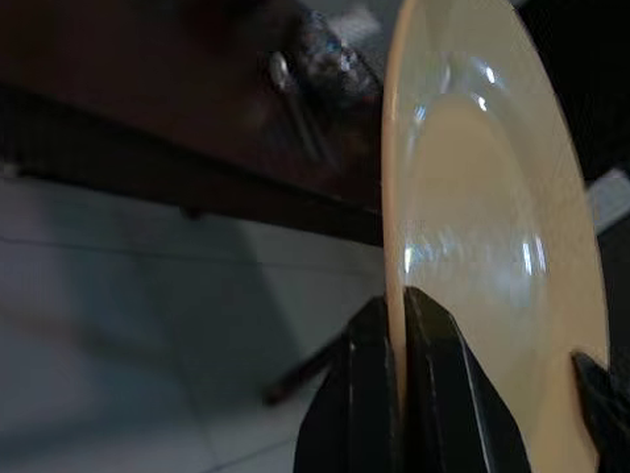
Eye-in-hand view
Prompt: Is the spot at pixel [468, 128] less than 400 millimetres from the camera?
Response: yes

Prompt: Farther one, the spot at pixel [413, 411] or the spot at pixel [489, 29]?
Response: the spot at pixel [489, 29]

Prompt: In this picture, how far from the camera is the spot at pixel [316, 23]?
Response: 800 millimetres

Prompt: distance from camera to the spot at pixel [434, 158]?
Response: 155 millimetres

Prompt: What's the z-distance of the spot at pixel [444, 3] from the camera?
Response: 149 millimetres

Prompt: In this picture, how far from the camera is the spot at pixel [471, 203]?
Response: 170 millimetres

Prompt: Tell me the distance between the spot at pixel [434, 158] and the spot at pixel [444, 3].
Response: 44 millimetres

